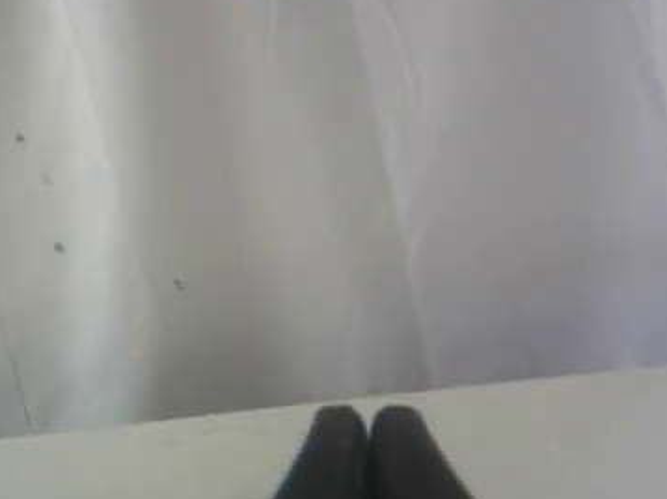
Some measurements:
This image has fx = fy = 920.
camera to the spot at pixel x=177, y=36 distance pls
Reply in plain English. That's 79.7 cm.
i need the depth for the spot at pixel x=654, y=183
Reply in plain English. Around 79.8 cm.
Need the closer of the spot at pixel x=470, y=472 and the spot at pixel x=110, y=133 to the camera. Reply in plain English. Looks like the spot at pixel x=470, y=472.
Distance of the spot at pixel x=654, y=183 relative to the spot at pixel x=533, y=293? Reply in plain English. Somewhere around 14.4 cm.
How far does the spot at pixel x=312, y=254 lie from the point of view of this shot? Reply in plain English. Maybe 84.8 cm.
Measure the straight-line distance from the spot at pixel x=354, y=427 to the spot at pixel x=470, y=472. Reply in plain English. Around 59.9 cm, point to point.
